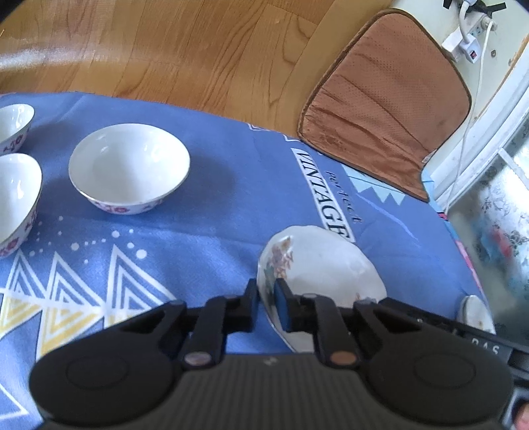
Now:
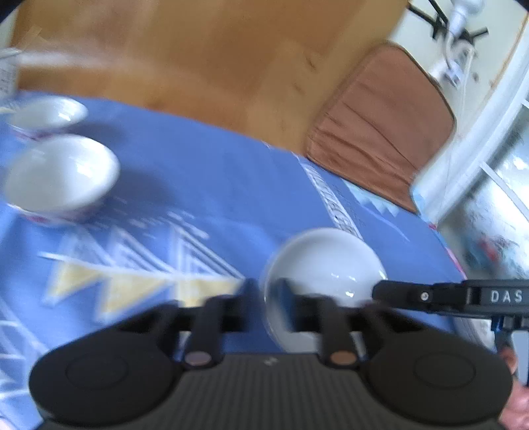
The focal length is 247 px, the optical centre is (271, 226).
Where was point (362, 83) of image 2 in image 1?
[363, 53]
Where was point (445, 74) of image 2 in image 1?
[459, 47]
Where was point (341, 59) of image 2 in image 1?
[337, 26]
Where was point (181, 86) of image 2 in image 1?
[154, 67]
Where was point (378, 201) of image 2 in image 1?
[382, 189]
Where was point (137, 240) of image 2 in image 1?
[69, 265]
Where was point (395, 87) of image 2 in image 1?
[402, 59]
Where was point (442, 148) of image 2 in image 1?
[455, 129]
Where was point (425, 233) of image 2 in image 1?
[434, 224]
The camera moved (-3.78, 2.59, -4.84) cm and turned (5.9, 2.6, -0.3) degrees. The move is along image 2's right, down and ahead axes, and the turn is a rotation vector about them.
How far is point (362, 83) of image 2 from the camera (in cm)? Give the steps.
In image 1: (363, 53)
Lens distortion: too large to triangulate
Depth by eye ≈ 38.9 cm
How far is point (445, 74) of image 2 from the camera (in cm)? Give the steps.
In image 1: (459, 47)
Lens distortion: too large to triangulate
Depth by eye ≈ 35.2 cm
